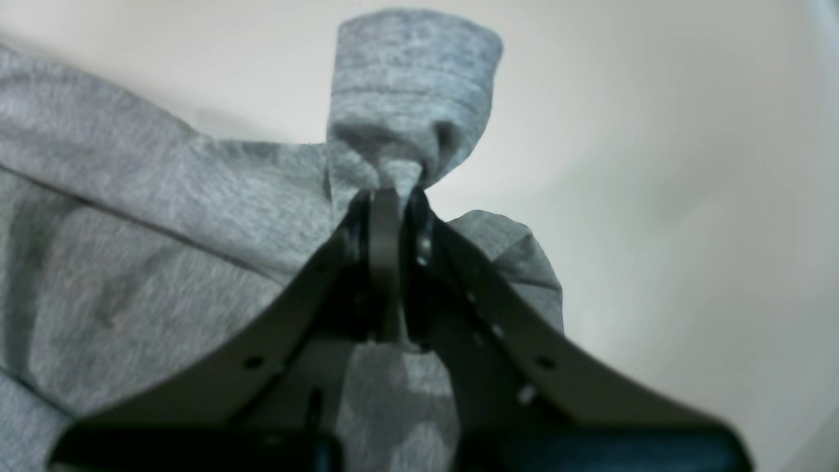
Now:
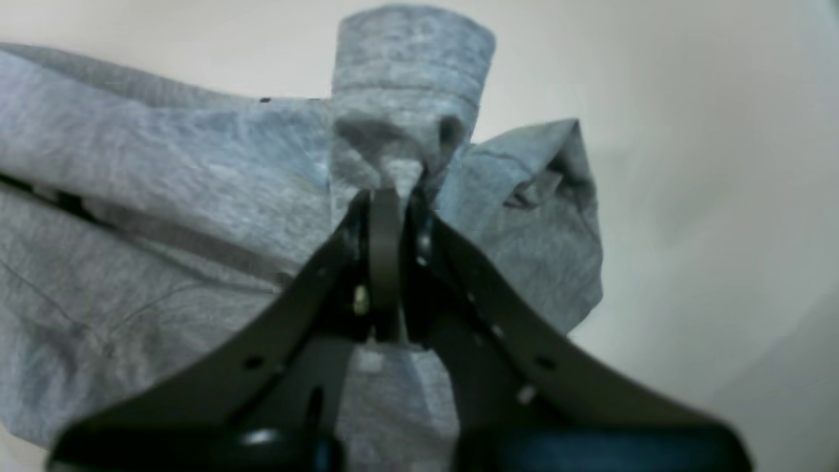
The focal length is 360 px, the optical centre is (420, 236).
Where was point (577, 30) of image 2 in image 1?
[565, 180]
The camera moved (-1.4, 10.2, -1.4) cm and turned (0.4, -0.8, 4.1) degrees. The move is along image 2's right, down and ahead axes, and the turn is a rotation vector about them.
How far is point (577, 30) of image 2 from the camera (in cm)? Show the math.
Match in image 1: (565, 180)
Lens distortion: small
Without the rotation = (565, 180) rotated by (-0.4, 0.8, -4.1) degrees = (566, 172)
Disparity in y = 172 - 30 = 142 px
Pixels from centre = 172 - 236 = -64 px
Depth = (focal length · move down - pixels from centre · move ahead) / disparity = (360 · 10.2 - (-64) · (-1.4)) / 142 = (3672 - 89.6) / 142 = 3582.4 / 142 = 25.2 cm
